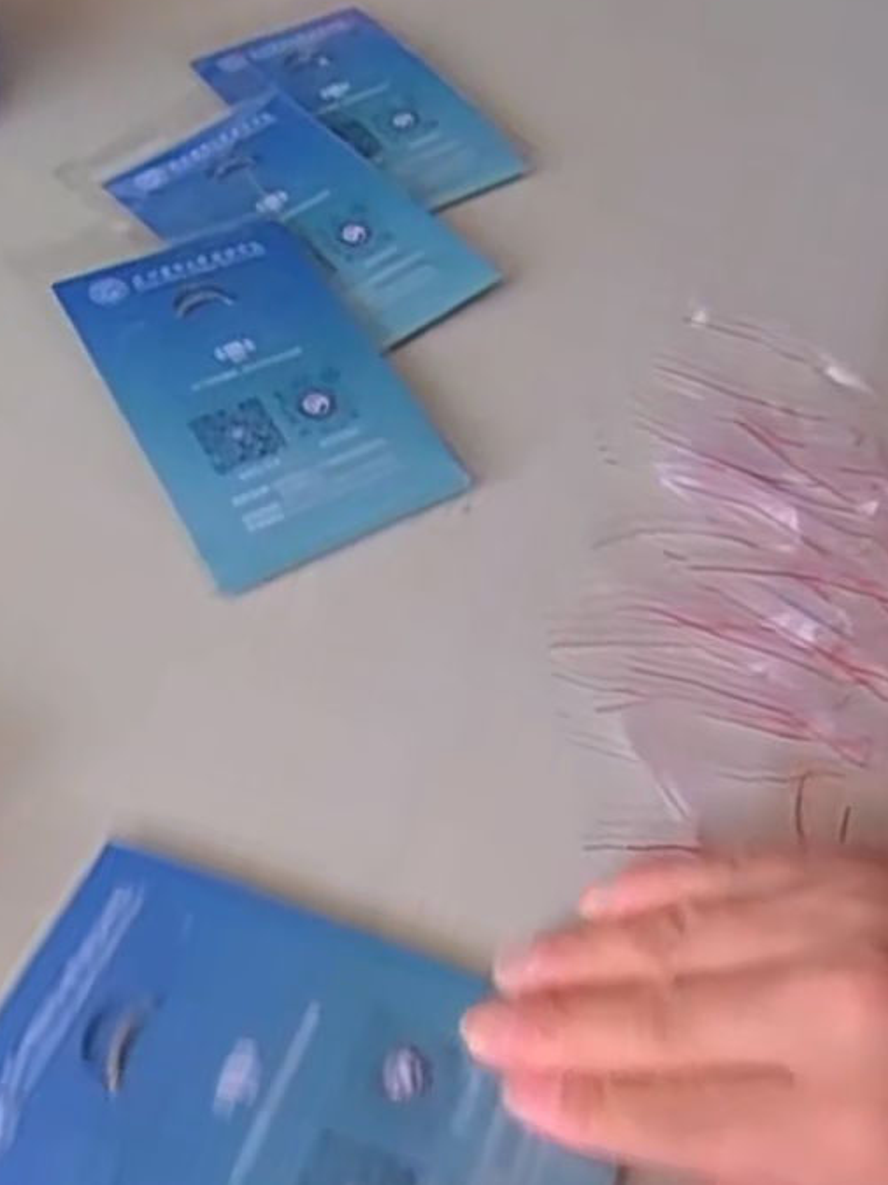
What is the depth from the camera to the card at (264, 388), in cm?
41.7
